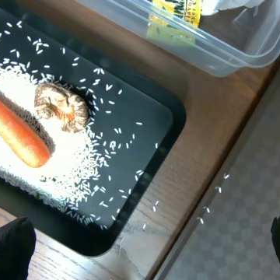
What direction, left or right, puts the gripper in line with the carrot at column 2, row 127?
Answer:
left
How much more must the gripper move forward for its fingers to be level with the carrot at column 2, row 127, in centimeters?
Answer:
16.9 centimeters
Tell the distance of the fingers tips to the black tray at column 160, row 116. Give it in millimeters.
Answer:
203 millimeters
